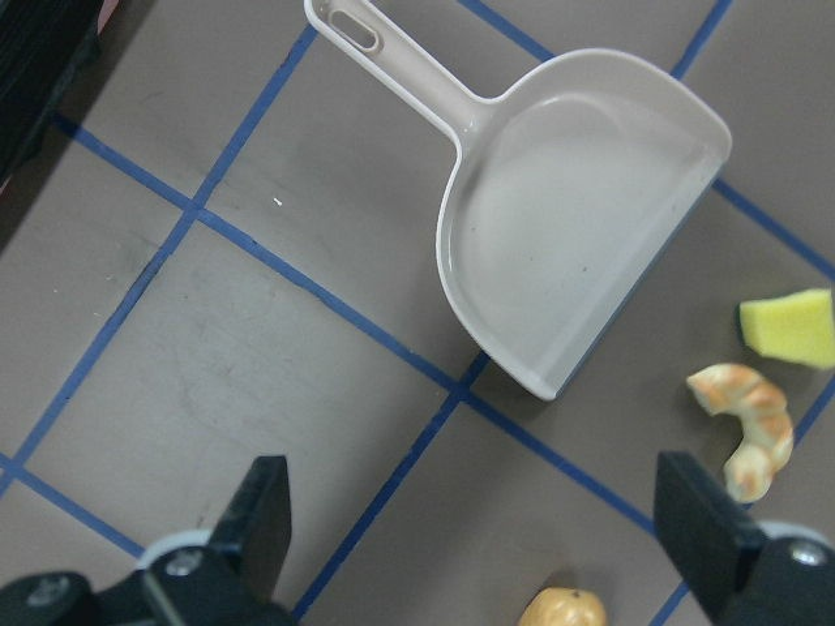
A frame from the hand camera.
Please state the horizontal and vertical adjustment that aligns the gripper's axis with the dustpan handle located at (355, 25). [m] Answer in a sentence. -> It's 0.062 metres left and 0.167 metres up in the gripper's frame.
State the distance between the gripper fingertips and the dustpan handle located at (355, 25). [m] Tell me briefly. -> Something like 0.315 metres.
